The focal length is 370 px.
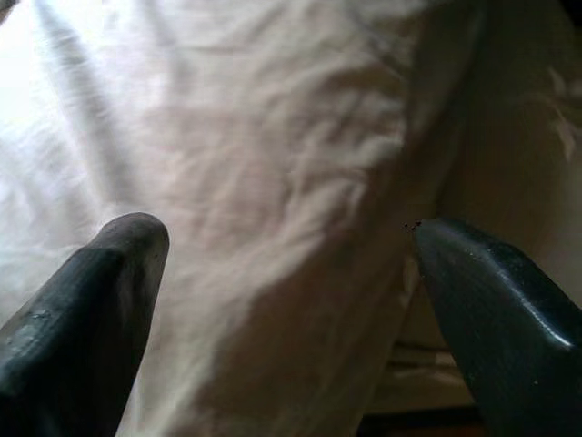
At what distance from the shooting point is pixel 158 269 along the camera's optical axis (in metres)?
0.096

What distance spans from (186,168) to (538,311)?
0.127 metres

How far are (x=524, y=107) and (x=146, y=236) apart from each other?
9.62 inches

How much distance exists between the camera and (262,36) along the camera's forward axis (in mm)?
157

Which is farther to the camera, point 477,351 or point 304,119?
point 304,119

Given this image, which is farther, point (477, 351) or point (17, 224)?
point (17, 224)

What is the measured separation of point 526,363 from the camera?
0.062 meters

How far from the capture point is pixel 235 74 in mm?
155

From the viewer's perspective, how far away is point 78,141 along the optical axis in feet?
0.554

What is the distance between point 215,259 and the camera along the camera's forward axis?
0.141 metres

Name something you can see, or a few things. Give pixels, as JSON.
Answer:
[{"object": "pillow cloth", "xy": [274, 228]}]

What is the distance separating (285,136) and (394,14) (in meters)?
0.073

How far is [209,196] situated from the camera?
14.5cm

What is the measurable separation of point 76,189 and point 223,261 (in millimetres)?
77

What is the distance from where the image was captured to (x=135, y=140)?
0.522 feet

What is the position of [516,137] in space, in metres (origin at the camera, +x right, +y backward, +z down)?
(0.142, -0.226, -0.049)

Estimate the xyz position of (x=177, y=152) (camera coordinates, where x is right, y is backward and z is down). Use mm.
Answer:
(-47, -151, -26)
